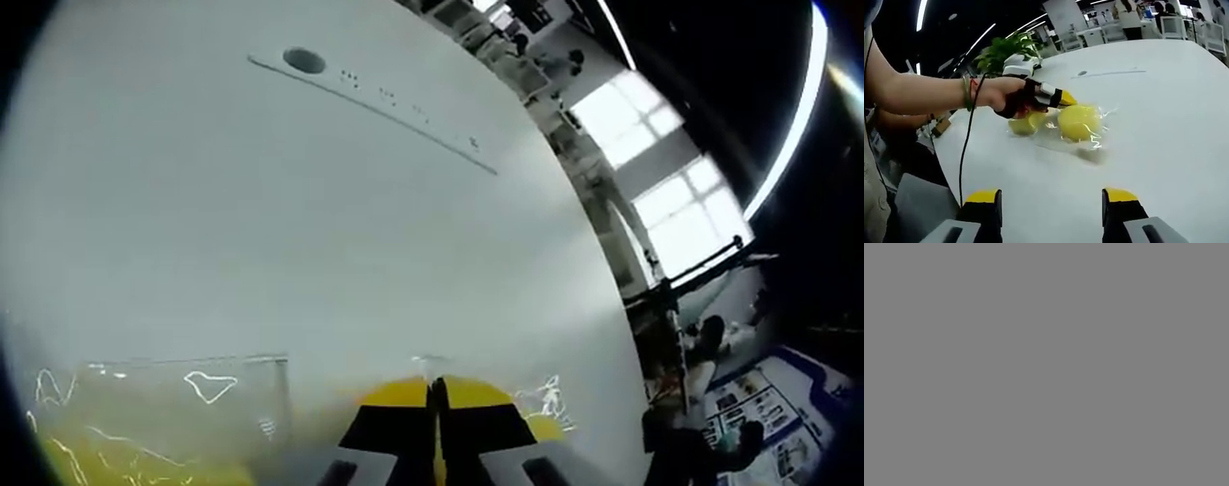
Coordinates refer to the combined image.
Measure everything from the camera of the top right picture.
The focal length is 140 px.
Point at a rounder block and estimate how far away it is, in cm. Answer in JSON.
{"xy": [1078, 122], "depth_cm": 24.8}
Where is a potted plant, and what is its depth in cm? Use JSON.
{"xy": [1004, 53], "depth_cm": 66.8}
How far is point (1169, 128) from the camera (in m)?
0.183
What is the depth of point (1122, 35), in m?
2.093
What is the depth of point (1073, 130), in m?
0.257
